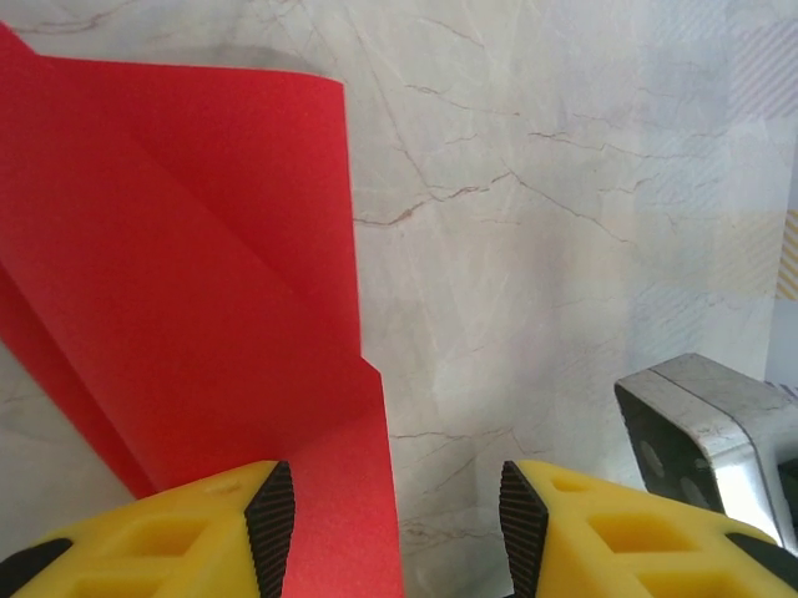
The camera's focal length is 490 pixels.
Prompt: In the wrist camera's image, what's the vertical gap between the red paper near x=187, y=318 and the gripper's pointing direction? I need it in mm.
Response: 34 mm up relative to the gripper axis.

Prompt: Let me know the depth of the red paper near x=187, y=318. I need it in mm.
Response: Approximately 81 mm.

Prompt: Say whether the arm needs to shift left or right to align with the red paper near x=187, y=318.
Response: From what I can see, left.

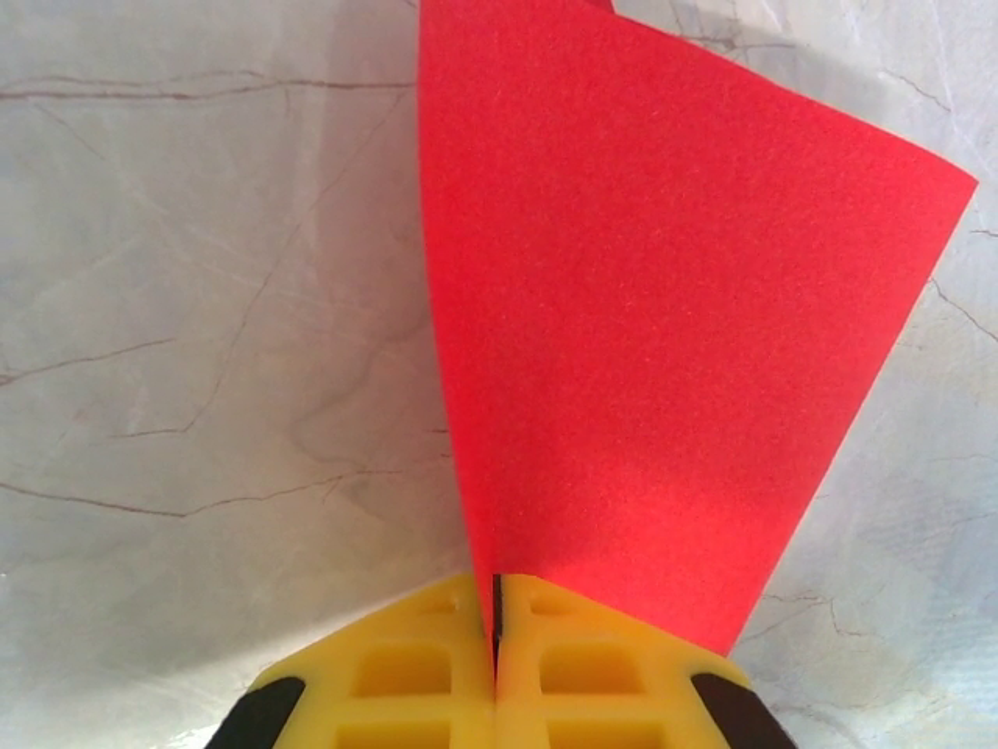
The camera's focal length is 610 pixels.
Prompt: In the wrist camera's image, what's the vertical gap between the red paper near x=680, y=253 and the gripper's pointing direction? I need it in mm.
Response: 46 mm up relative to the gripper axis.

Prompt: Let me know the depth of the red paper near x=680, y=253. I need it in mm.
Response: Approximately 101 mm.

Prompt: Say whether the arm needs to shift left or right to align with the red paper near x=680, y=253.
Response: From what I can see, right.

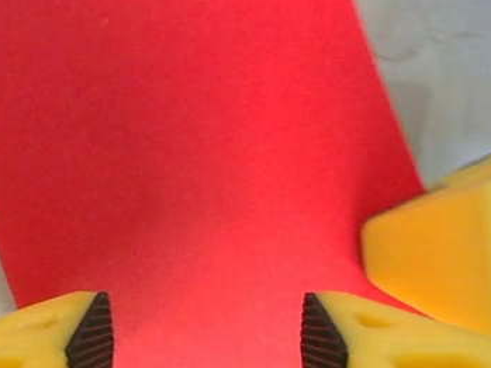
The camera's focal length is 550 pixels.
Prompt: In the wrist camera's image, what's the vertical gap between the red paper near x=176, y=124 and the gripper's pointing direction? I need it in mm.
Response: 18 mm up relative to the gripper axis.

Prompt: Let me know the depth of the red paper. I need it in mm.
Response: Approximately 119 mm.

